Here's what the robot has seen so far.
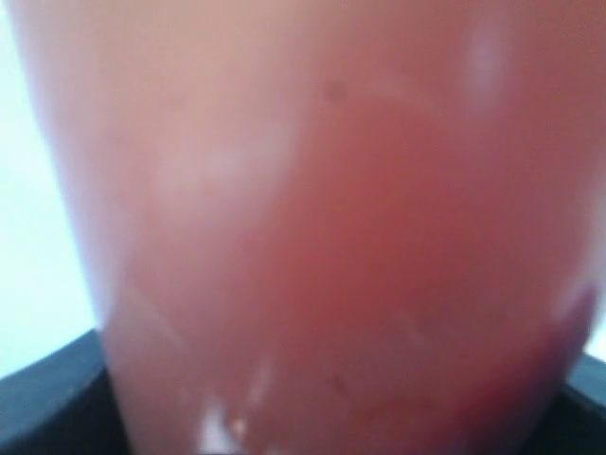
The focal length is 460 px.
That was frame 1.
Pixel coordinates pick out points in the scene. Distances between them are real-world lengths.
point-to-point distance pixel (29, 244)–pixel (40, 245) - 0.9 centimeters
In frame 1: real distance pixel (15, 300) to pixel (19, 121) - 18.2 centimeters
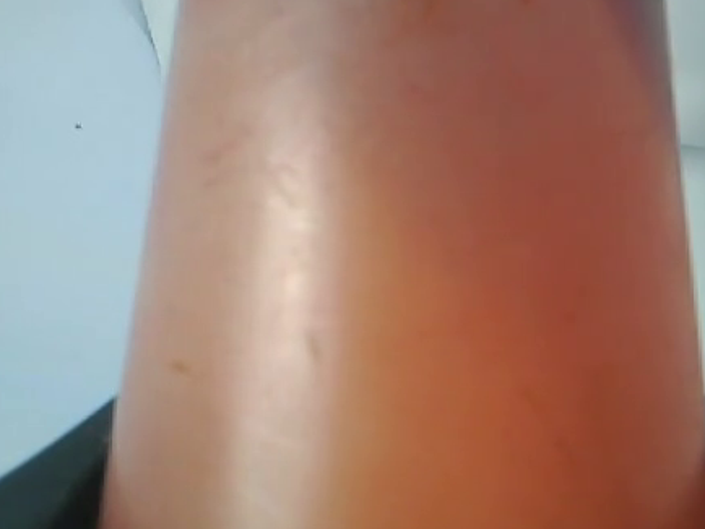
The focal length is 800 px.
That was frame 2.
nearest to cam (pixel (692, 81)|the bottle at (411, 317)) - The bottle at (411, 317)
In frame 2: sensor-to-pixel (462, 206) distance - 7.8 centimeters
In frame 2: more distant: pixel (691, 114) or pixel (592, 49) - Pixel (691, 114)
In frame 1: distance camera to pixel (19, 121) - 38.6 centimeters
